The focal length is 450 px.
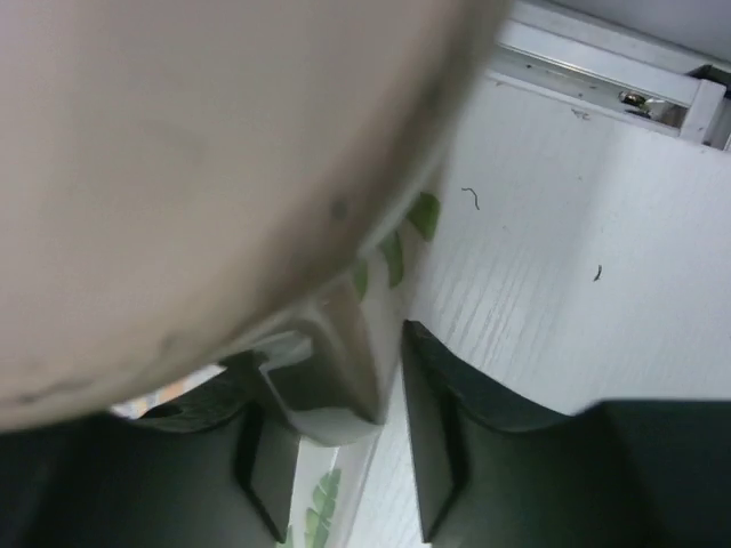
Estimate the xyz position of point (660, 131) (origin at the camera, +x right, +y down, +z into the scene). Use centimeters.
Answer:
(10.2, -4.8, 15.3)

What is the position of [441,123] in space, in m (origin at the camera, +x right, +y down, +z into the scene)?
(0.025, -0.049, 0.146)

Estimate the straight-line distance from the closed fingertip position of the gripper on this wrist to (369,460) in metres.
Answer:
0.059

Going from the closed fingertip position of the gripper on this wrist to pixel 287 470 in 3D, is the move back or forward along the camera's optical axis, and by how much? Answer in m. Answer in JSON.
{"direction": "back", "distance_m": 0.044}

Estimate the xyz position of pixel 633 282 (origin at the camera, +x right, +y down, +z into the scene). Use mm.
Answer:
(96, 4, 159)

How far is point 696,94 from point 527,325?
99 millimetres

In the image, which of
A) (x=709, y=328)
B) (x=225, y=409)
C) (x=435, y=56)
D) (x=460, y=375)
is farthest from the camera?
(x=709, y=328)

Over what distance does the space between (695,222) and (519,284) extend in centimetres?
6.4

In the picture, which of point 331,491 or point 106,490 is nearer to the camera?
point 106,490

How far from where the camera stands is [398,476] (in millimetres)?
174

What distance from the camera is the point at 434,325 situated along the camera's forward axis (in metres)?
0.165

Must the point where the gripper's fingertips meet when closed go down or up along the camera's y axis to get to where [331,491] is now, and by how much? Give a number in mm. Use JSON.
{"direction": "down", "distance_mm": 66}

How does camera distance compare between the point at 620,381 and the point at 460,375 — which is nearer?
the point at 460,375

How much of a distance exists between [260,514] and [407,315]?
3.69 inches

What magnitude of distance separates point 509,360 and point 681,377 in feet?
0.208

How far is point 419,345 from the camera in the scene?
0.115 metres

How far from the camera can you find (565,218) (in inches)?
6.18

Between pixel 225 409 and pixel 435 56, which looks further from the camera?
pixel 435 56

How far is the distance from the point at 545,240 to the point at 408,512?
0.118m

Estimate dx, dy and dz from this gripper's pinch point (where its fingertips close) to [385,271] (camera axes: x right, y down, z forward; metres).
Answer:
(0.011, -0.019, 0.007)

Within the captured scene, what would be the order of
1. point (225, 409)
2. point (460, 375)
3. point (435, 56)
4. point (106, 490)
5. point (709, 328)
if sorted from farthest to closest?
point (709, 328)
point (435, 56)
point (460, 375)
point (225, 409)
point (106, 490)

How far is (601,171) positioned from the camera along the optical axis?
0.506 ft

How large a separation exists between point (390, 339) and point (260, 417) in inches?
3.47

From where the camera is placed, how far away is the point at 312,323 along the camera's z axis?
0.402 ft

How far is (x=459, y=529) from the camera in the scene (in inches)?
2.90

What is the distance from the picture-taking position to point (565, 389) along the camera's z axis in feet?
0.546

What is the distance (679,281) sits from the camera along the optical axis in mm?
159
